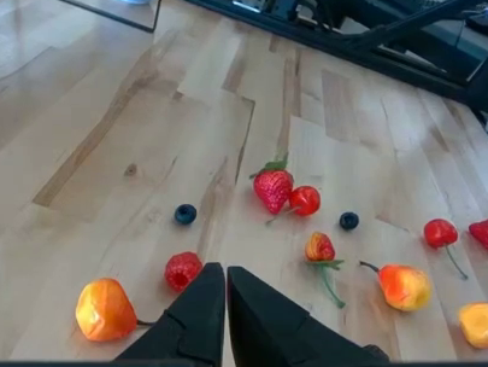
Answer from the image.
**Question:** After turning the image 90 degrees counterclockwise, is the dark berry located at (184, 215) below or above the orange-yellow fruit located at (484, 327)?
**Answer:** below

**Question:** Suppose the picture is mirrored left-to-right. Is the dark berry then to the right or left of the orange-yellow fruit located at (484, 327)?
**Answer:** right

